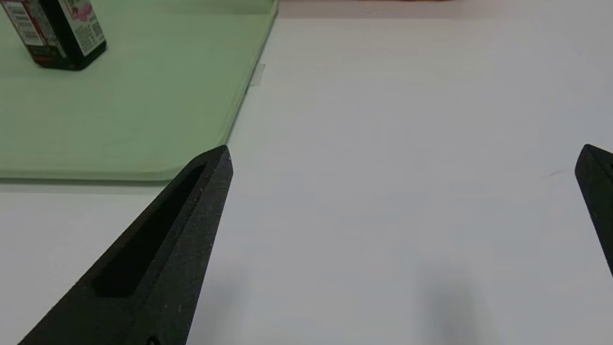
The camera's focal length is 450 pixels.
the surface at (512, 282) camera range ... 20.2 centimetres.
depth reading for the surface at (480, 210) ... 23.6 centimetres.
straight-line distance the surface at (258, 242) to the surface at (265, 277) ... 2.1 centimetres.
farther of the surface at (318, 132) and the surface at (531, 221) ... The surface at (318, 132).
